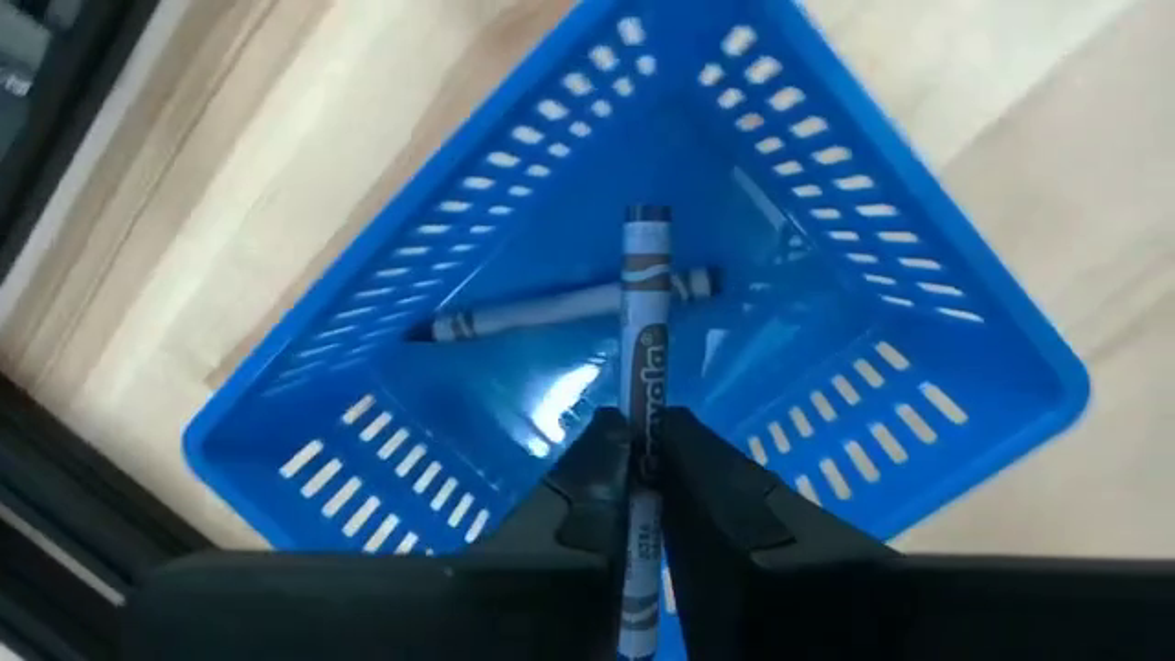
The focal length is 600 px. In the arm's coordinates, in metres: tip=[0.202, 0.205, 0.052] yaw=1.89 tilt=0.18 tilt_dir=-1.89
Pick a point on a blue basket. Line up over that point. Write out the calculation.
Blue basket: pixel (882, 349)
Going straight down, the gripper lands at: (659, 351)
Offset right in the picture ≈ 0.059 m
Offset up in the picture ≈ 0.003 m
Picture right, in the arm's axes = (cos(yaw), sin(yaw)) = (cos(1.89), sin(1.89)) = (-0.314, 0.949)
Picture up, in the arm's axes = (-sin(yaw), cos(yaw)) = (-0.949, -0.314)
Move = offset right × picture right + offset up × picture up = 0.059 × (-0.314, 0.949) + 0.003 × (-0.949, -0.314) = (-0.021, 0.055) m
New position = tip + move = (0.202, 0.205) + (-0.021, 0.055) = (0.181, 0.260) m
Distance to move = √((-0.021)² + 0.055²) = 0.059 m
Lined up already (within 0.02 m)? 0.059 ≥ 0.02, so no
